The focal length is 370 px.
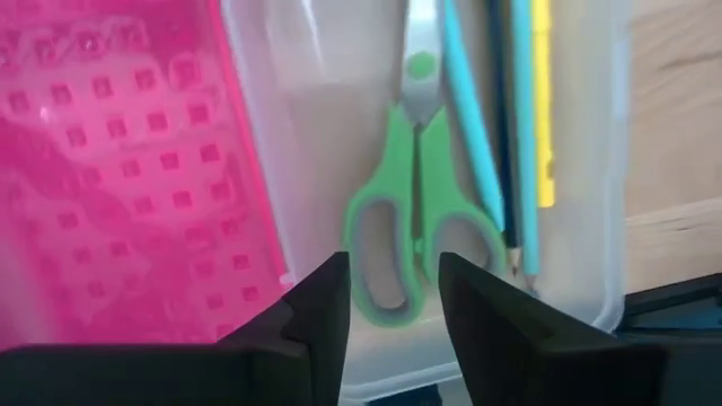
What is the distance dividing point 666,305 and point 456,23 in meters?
0.188

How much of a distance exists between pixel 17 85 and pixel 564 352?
0.618ft

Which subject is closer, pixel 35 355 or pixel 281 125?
pixel 35 355

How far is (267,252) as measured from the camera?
163mm

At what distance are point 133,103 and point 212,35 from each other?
40 millimetres

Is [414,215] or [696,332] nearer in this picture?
[414,215]

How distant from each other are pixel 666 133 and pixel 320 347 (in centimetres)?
19.6

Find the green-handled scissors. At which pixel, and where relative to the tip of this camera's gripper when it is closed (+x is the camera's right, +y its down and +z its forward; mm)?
(438, 181), offset (21, -30, 45)

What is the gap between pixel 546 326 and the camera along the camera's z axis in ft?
0.205

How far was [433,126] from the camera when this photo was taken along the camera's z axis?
148mm

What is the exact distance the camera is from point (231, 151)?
150 mm

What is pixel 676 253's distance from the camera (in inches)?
7.46

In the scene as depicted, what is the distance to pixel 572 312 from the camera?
0.194m

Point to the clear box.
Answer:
[592,226]

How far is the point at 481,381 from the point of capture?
0.078 m

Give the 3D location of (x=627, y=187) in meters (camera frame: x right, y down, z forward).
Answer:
(0.130, -0.009, 0.179)

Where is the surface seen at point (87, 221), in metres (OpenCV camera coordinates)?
(-0.110, 0.006, 0.144)

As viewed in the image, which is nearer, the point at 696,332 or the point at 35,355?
the point at 35,355

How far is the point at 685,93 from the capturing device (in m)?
0.169
